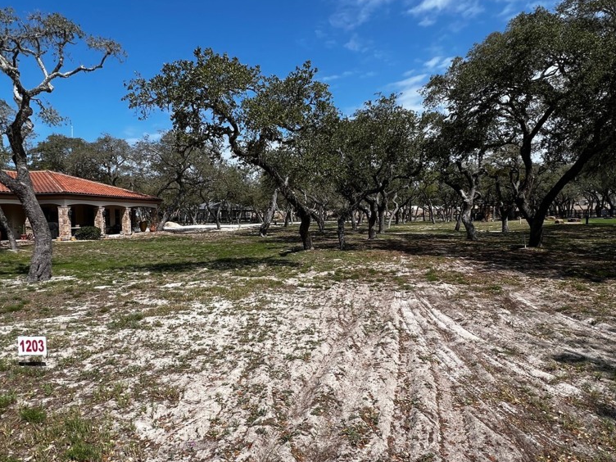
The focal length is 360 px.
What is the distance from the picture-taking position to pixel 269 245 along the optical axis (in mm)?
19549

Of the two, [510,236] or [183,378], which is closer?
[183,378]

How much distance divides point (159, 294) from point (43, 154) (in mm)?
40910

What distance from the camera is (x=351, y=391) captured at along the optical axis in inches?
150

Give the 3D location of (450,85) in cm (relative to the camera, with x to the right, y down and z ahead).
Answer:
(634, -650, 1582)

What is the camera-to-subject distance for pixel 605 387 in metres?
3.79

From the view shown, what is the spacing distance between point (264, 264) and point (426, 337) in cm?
783

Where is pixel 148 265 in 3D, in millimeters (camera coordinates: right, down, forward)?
(-5446, 1181, 12140)

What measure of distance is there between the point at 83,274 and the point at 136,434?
29.0ft

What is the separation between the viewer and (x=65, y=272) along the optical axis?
10538 millimetres

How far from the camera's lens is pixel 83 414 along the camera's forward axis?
3.31 meters

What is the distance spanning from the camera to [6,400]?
3510 millimetres

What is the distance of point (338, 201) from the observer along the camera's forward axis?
47029 millimetres

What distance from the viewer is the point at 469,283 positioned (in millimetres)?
8920

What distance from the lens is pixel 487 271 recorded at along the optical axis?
10.4 m

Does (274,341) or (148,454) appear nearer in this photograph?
(148,454)

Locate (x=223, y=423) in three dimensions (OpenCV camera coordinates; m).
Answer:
(-0.76, 1.73, 3.22)

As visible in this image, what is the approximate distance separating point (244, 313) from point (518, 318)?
4.73 meters

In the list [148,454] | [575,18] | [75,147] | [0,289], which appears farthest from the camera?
[75,147]

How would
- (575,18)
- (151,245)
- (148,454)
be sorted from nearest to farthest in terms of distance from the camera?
1. (148,454)
2. (575,18)
3. (151,245)

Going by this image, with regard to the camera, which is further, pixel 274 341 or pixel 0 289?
pixel 0 289

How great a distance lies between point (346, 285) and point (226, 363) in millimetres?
4934

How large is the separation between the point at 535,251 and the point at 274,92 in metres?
11.8
